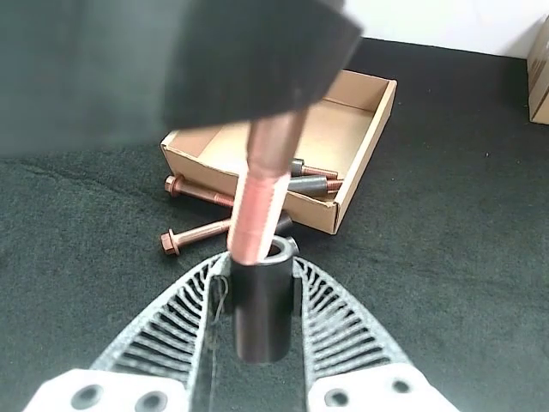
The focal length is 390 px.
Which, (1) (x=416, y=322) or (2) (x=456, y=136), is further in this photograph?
(2) (x=456, y=136)

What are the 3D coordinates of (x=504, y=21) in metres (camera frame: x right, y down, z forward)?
(0.268, -0.205, 0.446)

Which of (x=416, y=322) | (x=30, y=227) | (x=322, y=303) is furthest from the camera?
(x=30, y=227)

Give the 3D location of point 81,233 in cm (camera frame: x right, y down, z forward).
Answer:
(-16.9, 2.9, 34.9)

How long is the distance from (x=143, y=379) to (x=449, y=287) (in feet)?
0.87

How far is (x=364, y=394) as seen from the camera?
2.97 inches

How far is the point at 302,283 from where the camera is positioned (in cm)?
11.8

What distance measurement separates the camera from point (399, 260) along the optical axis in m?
0.31

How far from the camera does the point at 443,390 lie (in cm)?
24.5

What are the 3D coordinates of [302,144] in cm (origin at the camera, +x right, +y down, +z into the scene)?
(3.2, -5.7, 39.4)

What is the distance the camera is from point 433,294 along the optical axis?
0.936ft

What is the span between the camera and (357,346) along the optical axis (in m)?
0.09

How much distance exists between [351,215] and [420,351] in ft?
0.39

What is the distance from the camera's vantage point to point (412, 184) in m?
0.35

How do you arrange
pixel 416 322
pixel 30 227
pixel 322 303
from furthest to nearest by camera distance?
pixel 30 227, pixel 416 322, pixel 322 303

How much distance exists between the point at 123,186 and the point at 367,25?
36.9 centimetres

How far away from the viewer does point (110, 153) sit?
1.366ft

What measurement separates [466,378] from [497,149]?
225mm

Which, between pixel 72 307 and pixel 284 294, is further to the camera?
pixel 72 307

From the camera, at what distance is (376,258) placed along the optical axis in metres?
0.31

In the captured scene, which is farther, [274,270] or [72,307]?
[72,307]

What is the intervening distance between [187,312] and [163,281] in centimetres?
22.2

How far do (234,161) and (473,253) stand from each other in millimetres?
225
